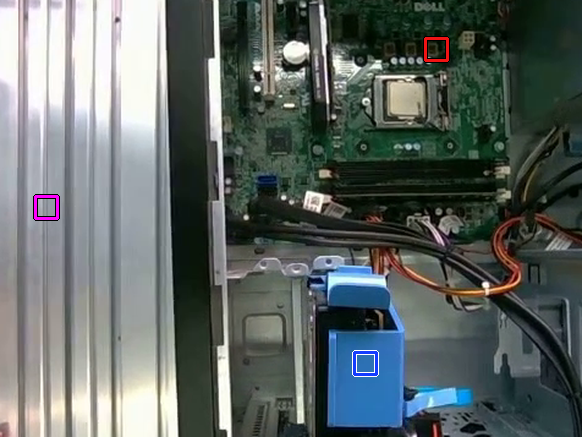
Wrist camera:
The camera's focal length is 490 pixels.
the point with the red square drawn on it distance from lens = 41.3 centimeters
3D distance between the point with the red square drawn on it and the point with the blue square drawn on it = 35.8 centimeters
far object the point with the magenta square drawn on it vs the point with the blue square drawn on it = the point with the magenta square drawn on it
